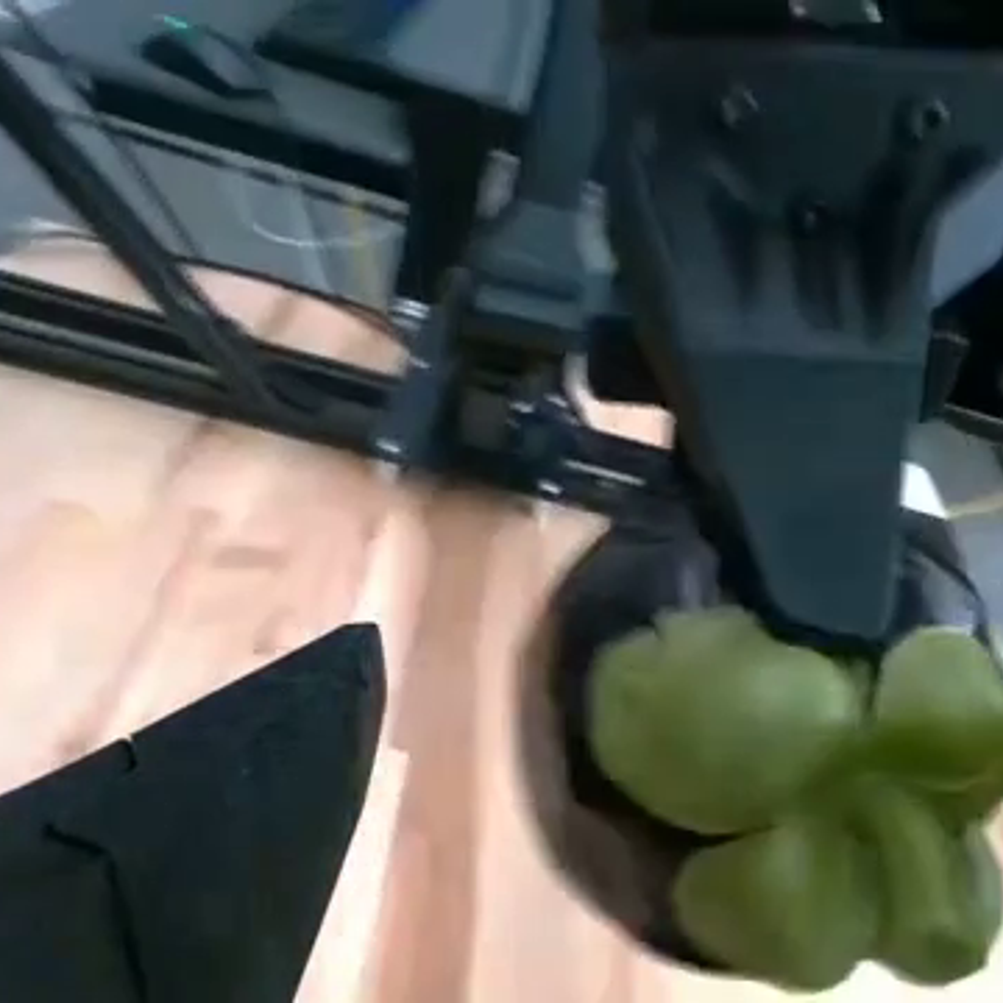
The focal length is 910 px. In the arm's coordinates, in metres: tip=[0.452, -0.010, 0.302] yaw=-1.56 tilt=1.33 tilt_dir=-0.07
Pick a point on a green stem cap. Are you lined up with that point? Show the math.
Green stem cap: at (803, 767)
Spot straight below the gripper: (715, 655)
Error right in the picture ≈ 0.011 m
Error up in the picture ≈ -0.012 m
Picture right, in the arm's axes = (cos(yaw), sin(yaw)) = (cos(-1.56), sin(-1.56)) = (0.011, -1.000)
Picture up, in the arm's axes = (-sin(yaw), cos(yaw)) = (1.000, 0.011)
Move = error right × picture right + error up × picture up = 0.011 × (0.011, -1.000) + (-0.012) × (1.000, 0.011) = (-0.012, -0.011) m
Goal = tip + move = (0.452, -0.010) + (-0.012, -0.011) = (0.440, -0.021) m
Length of the move = √((-0.012)² + (-0.011)²) = 0.016 m
Lined up (within 0.02 m)? 0.016 < 0.02, so yes
